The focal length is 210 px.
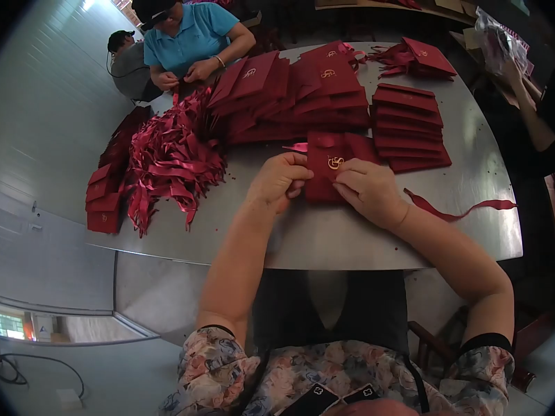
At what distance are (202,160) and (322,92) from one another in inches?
11.94

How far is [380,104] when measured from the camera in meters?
0.367

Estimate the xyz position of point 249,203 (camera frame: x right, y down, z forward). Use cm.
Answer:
(-4.2, -0.7, 32.1)

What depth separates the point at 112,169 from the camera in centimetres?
60.8

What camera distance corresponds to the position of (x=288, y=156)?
36.9 centimetres

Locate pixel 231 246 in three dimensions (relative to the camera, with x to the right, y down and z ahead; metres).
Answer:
(-0.072, 0.059, 0.322)

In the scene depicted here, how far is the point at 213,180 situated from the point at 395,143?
15.62 inches

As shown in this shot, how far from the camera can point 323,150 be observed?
367mm

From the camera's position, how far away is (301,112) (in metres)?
0.366

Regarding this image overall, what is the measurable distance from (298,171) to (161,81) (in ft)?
2.419

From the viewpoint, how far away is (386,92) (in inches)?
14.83

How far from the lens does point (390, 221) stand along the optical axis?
28.1 centimetres

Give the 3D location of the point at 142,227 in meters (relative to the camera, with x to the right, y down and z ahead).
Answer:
(-0.380, 0.049, 0.513)

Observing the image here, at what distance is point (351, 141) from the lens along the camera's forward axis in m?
0.372

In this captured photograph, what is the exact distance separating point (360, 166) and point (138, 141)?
64.2cm

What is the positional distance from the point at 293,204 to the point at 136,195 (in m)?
0.468

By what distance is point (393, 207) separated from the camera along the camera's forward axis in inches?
10.78
